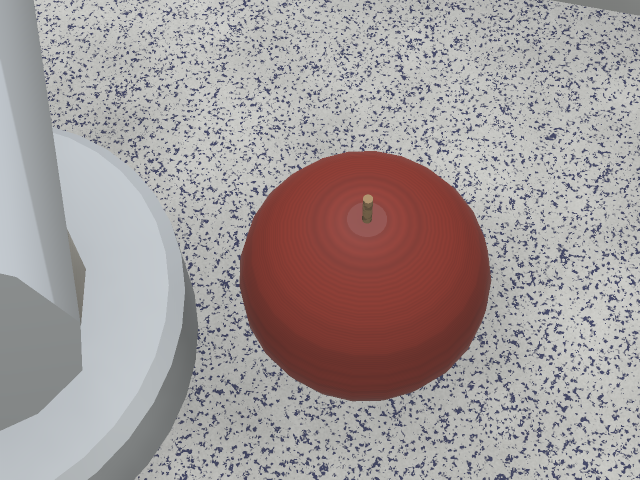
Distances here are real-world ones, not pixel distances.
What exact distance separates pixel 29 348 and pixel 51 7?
0.722 ft

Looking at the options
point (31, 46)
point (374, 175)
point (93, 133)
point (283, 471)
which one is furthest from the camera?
point (93, 133)

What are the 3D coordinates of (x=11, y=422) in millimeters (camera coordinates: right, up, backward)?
(-68, -40, -199)

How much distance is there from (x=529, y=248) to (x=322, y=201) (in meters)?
0.095

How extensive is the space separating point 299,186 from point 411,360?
2.15 inches

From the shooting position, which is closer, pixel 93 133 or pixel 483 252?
pixel 483 252

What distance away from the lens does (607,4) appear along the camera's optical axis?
0.344 meters

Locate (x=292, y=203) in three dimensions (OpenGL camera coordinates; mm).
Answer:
(-7, 10, -239)

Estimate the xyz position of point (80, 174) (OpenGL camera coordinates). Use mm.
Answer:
(-73, 20, -275)

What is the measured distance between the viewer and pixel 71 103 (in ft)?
1.085

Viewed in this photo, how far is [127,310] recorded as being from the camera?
0.253 m

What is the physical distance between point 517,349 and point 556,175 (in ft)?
0.219

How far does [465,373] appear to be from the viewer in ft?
0.915

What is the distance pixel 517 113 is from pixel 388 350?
132mm

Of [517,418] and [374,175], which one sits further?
[517,418]

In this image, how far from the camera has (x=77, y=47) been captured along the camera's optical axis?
34.3 centimetres

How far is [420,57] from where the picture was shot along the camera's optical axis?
0.337 metres

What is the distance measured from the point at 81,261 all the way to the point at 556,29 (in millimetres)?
199

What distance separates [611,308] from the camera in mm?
288

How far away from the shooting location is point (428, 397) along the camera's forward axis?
0.904 feet

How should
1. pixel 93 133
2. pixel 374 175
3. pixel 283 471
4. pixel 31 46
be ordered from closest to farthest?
pixel 31 46
pixel 374 175
pixel 283 471
pixel 93 133

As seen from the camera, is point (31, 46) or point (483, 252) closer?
point (31, 46)

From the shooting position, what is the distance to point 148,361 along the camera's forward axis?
9.67 inches
